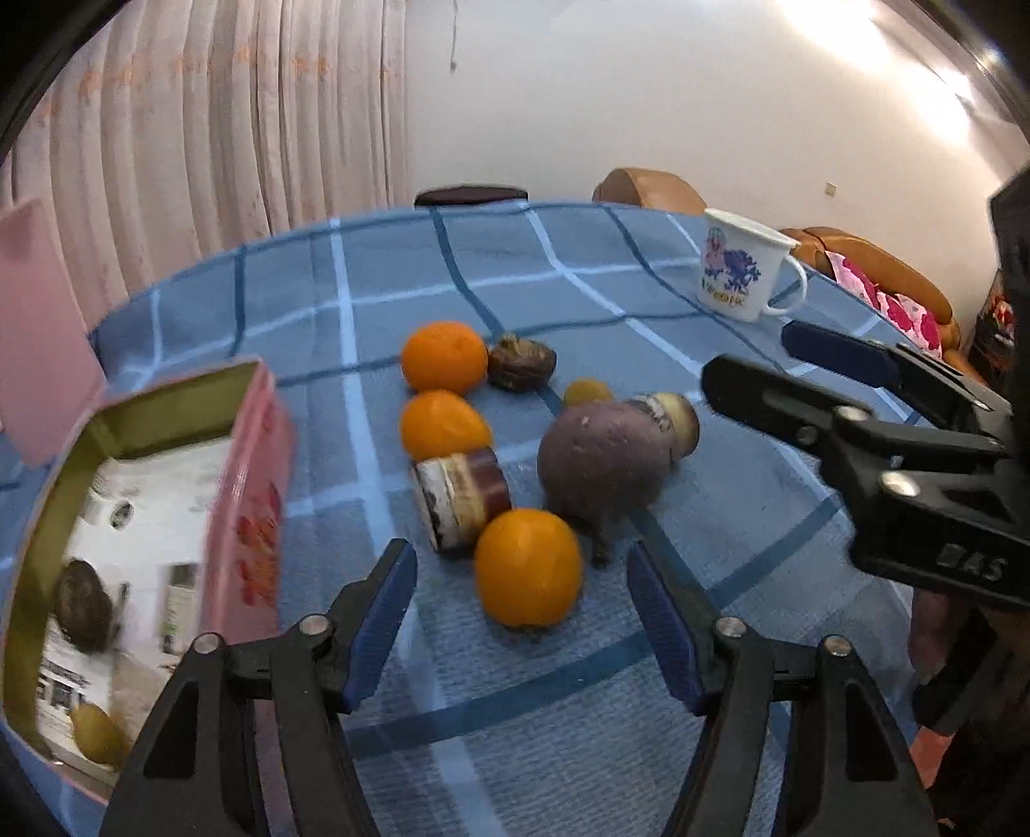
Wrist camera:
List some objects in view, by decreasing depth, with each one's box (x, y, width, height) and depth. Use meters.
- dark brown stool: [414, 185, 115, 22]; 1.769 m
- white mug: [698, 209, 110, 113]; 0.292 m
- dried brown mushroom: [487, 334, 70, 59]; 0.213 m
- orange fruit: [400, 321, 88, 73]; 0.198 m
- orange fruit: [399, 390, 93, 72]; 0.160 m
- small labeled jar: [412, 448, 100, 104]; 0.132 m
- purple round vegetable: [537, 402, 134, 131]; 0.131 m
- orange fruit: [474, 509, 109, 119]; 0.113 m

